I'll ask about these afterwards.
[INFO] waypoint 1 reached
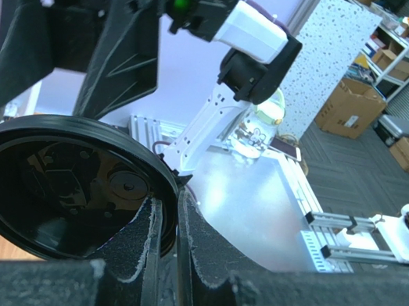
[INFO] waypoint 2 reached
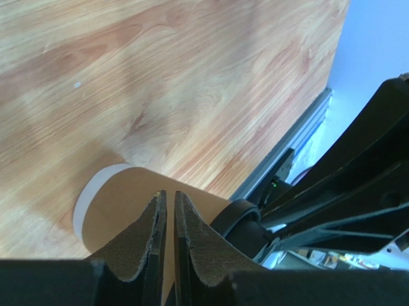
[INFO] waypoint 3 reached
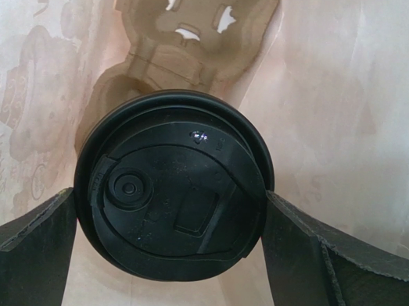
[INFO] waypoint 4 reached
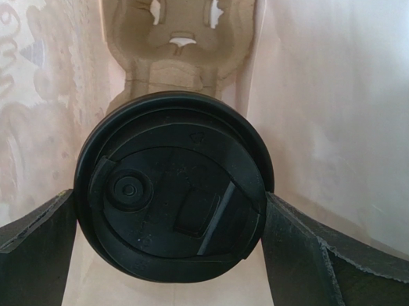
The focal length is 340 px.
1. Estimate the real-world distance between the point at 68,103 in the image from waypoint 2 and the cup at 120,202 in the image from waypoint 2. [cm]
6.3
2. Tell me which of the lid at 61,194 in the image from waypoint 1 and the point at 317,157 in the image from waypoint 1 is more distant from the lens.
point at 317,157 in the image from waypoint 1
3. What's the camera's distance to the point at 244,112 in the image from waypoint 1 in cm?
94.7
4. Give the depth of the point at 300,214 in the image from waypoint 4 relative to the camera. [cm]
11.9
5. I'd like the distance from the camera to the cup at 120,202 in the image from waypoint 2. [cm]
19.2
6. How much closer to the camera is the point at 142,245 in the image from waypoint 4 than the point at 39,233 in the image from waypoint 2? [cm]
5.4
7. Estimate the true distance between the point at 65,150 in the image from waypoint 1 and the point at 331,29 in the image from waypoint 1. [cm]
259.4
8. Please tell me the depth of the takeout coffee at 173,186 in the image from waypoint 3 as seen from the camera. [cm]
12.8
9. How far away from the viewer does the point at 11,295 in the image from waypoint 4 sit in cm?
8.0
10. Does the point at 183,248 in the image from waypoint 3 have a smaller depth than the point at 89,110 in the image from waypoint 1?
Yes
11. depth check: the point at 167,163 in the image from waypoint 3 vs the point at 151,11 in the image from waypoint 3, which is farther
point at 151,11 in the image from waypoint 3
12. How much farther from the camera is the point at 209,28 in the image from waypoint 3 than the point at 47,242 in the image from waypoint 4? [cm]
9.4
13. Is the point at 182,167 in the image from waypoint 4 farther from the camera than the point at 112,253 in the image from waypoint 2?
Yes
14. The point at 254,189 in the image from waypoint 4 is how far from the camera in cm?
13.2
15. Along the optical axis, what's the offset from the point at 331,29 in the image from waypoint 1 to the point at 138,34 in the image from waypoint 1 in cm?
-218.7
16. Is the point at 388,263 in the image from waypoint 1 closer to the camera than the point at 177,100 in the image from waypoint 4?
No
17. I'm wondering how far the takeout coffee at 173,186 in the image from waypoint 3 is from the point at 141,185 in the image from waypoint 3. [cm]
1.2
